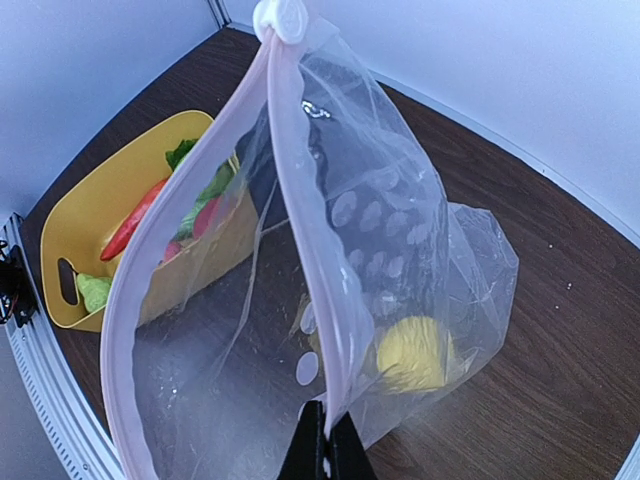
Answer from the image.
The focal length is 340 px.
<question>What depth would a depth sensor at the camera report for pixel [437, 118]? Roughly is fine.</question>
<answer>~49 cm</answer>
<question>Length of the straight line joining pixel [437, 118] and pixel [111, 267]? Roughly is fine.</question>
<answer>~57 cm</answer>
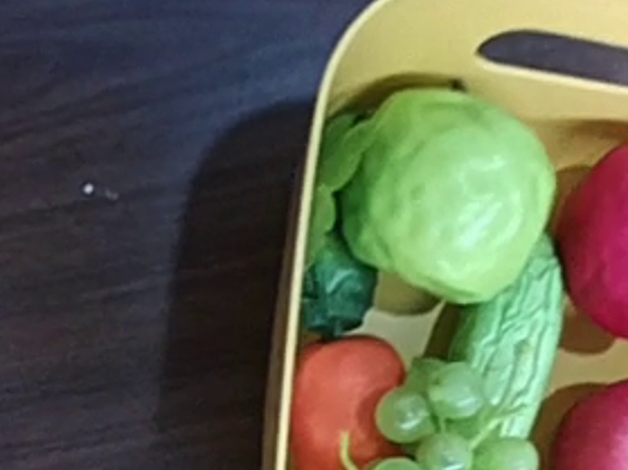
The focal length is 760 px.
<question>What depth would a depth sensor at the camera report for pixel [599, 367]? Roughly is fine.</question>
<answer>~32 cm</answer>
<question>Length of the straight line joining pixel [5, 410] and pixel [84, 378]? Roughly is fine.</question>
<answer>~3 cm</answer>
